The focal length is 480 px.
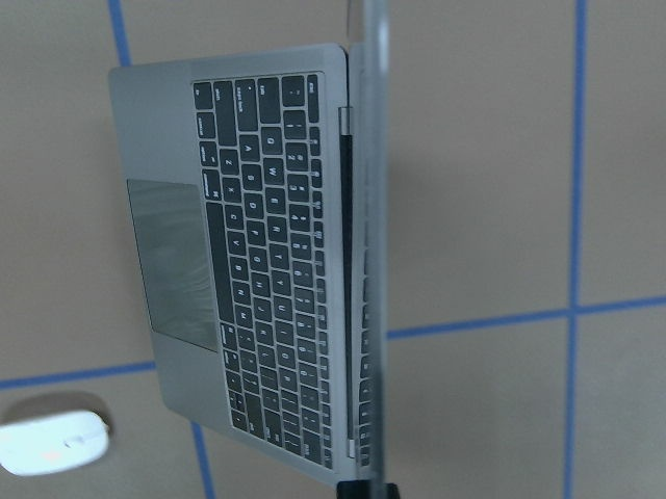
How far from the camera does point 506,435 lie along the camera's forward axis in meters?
0.528

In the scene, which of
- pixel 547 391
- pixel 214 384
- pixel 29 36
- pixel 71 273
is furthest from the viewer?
pixel 547 391

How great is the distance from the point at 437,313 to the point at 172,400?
26.0 centimetres

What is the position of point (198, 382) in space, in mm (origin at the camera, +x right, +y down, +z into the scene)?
(-99, 96, 354)

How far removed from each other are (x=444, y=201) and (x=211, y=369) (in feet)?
0.852

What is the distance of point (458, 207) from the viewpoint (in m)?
0.460

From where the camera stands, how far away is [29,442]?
0.431 metres

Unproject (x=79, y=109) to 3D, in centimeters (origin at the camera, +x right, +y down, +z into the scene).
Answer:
(-20.3, -11.4, 38.6)

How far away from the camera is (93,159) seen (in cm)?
39.6

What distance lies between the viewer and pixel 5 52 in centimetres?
36.9

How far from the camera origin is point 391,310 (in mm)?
483

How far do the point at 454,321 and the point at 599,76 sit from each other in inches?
10.40

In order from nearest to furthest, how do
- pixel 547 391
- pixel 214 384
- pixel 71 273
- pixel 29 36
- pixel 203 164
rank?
pixel 203 164 < pixel 214 384 < pixel 29 36 < pixel 71 273 < pixel 547 391

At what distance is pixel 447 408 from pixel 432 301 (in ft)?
0.409

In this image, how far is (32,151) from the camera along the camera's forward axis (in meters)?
0.390

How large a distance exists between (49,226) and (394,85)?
0.320 meters

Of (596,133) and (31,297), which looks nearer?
(31,297)

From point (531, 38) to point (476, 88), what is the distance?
0.203 feet

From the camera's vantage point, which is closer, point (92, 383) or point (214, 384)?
point (214, 384)

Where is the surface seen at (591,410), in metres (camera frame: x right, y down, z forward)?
(0.282, 0.173, 0.525)

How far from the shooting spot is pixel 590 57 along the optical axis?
431mm

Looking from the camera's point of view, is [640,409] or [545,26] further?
[640,409]

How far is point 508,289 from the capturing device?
1.581 ft
